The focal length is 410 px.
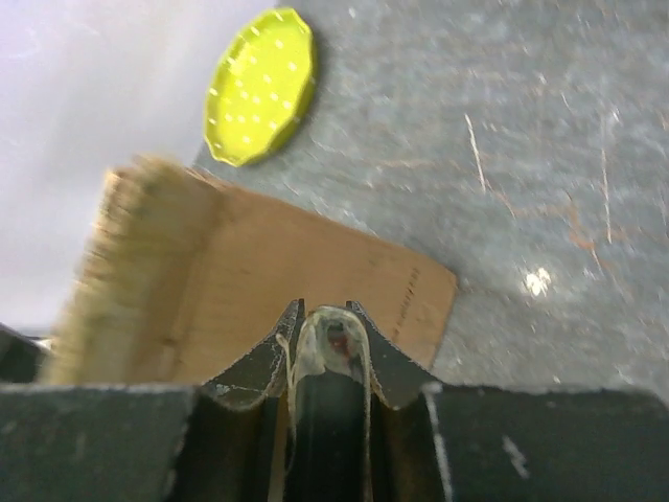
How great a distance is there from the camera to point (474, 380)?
0.287 metres

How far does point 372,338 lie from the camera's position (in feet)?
0.343

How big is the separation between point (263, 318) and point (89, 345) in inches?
3.04

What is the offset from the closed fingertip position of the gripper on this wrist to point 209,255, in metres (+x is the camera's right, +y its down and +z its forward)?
(-0.042, -0.019, -0.003)

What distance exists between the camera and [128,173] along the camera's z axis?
0.317 ft

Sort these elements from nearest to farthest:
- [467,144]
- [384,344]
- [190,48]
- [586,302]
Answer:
[384,344]
[586,302]
[467,144]
[190,48]

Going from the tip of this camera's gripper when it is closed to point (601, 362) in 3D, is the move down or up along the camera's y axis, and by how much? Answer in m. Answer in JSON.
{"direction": "down", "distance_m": 0.045}

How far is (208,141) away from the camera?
1.743ft

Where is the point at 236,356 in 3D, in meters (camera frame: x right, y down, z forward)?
(-0.039, 0.042, 0.166)

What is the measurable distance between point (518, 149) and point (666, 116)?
8.3 cm

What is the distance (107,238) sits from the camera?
0.319 ft

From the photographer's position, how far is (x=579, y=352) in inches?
9.81

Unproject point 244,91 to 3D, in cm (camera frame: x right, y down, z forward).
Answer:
(-11.4, -20.8, 52.6)

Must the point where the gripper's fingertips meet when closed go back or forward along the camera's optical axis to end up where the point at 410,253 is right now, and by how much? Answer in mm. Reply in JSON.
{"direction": "forward", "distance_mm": 105}

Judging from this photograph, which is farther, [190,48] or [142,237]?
[190,48]

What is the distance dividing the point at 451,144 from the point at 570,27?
0.111m

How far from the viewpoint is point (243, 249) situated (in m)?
0.158

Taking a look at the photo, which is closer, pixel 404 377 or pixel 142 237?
pixel 404 377

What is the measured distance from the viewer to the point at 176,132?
0.631 m

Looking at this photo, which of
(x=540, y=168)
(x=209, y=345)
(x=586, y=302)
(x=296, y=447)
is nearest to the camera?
(x=296, y=447)

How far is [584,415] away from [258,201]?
5.62 inches

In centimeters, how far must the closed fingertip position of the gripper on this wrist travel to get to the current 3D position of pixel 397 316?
11.5

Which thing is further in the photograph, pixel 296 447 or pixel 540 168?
pixel 540 168

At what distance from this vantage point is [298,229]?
181mm

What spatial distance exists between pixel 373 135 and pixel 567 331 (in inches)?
9.18

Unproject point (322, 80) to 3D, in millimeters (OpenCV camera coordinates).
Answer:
(-11, -188, 446)

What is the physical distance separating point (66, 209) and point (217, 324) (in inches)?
23.01
